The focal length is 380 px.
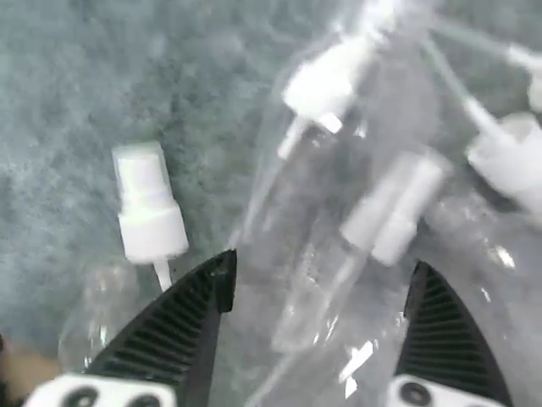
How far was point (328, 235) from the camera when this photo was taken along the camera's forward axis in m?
0.170

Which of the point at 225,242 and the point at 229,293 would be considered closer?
the point at 229,293

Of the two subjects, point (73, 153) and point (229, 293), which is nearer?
point (229, 293)

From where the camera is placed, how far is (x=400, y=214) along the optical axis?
15.7 centimetres

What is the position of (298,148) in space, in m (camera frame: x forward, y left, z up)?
(0.162, -0.013, 0.022)

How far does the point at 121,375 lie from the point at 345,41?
0.133 m

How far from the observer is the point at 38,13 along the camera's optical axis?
15.3 centimetres

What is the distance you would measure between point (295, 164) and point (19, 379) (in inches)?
7.26

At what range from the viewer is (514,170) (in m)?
0.142

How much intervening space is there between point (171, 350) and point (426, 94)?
131 millimetres

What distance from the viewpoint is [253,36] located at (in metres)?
0.151

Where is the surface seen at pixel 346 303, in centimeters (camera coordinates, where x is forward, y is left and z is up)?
(17.8, -3.7, -4.8)

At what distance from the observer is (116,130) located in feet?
0.538

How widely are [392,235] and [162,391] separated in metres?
0.112

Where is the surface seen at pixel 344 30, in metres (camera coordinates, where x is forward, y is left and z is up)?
(0.148, -0.030, 0.065)

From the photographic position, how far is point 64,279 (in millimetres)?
185

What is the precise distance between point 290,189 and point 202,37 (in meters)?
0.071

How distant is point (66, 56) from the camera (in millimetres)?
157

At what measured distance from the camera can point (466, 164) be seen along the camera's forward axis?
0.158 metres

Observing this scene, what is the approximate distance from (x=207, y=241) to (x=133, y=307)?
0.051 m
